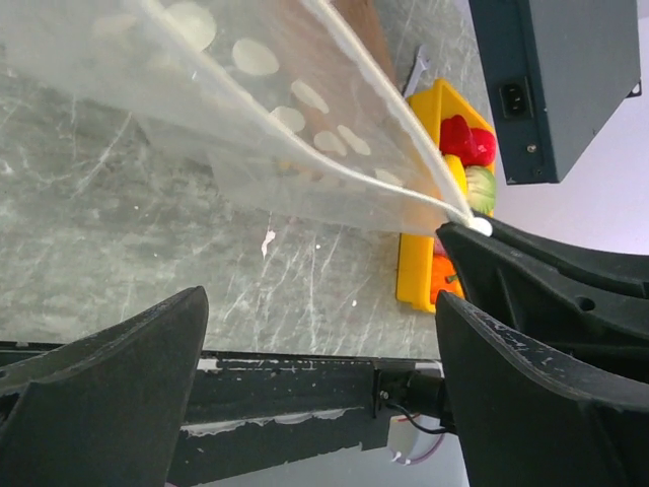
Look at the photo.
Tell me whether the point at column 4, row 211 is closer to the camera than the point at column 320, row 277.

yep

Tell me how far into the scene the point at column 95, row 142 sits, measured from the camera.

35.8 cm

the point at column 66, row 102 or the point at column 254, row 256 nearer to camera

the point at column 66, row 102

